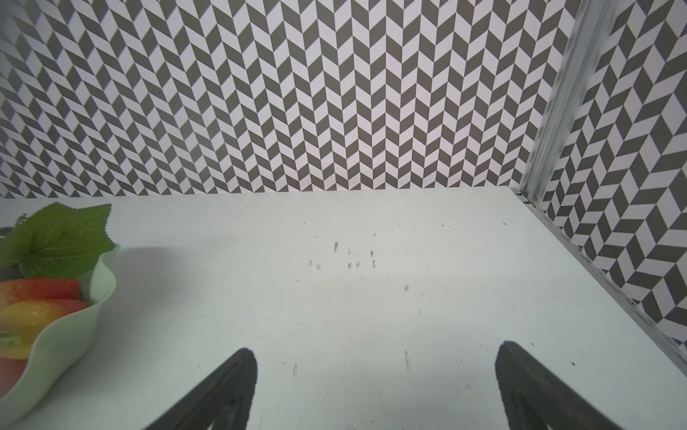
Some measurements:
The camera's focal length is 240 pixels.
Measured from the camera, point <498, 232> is 35 centimeters away.
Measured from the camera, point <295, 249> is 33 centimeters away.
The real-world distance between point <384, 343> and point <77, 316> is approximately 24 centimeters.
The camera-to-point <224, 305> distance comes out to 26 centimeters.
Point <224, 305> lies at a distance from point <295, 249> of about 11 centimeters.
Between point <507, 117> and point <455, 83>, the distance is 11 centimeters.
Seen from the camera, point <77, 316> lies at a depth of 18 centimeters.
